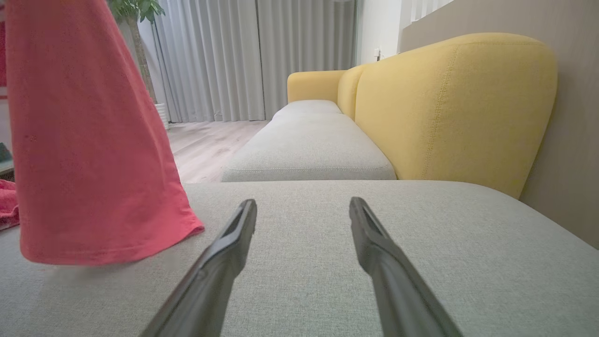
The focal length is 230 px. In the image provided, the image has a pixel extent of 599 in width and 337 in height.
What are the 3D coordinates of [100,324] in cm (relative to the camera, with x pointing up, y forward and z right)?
(-13.1, 20.9, -18.9)

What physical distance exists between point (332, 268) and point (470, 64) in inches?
22.49

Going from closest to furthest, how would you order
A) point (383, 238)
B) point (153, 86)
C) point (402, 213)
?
point (383, 238)
point (402, 213)
point (153, 86)

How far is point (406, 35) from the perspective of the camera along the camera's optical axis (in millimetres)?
1493

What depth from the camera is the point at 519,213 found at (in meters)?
0.370

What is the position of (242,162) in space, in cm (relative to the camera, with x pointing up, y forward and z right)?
(7.8, 74.8, -18.5)

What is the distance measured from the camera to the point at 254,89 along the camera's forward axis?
12.374 ft

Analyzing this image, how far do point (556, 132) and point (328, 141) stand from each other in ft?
2.058

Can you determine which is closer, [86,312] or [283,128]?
[86,312]

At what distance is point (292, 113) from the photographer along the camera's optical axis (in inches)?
64.76

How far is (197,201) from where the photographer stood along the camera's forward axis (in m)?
0.414

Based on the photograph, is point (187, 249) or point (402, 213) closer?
point (187, 249)

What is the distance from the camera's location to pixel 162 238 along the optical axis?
30.2cm

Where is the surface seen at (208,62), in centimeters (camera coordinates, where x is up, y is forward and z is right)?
(197.3, 361.2, -144.1)

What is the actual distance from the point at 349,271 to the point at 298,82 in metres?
2.939

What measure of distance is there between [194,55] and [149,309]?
4274 mm

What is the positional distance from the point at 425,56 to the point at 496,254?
58.4cm

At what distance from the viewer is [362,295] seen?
0.230 m

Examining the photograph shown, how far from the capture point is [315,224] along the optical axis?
334 millimetres

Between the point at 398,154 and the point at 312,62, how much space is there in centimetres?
338.1

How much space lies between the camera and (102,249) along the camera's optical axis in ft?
0.873

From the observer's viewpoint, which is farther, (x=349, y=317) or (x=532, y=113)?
(x=532, y=113)

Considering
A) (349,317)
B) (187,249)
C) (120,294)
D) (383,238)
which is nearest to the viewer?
(383,238)
